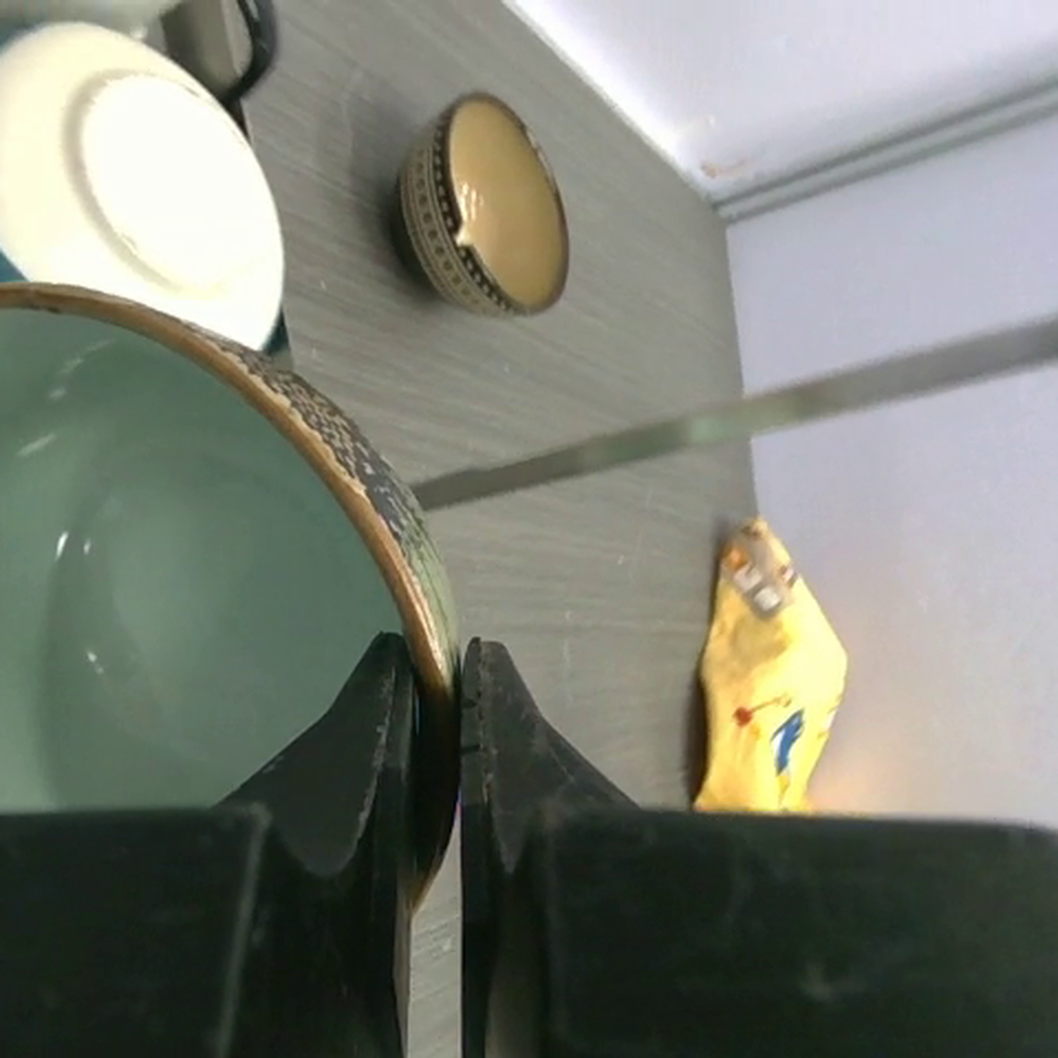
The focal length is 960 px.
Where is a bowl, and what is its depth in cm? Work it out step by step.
Location: (477, 188)
Opposite edges: (482, 93), (482, 314)
Size in the image = 314 - 93 = 221 px
True size ≈ 11.0 cm
Distance = focal length * true size / size in the image = 960 * 11.0 / 221 = 47.8 cm
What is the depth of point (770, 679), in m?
0.703
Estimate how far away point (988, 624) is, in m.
0.798
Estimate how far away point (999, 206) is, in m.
0.825
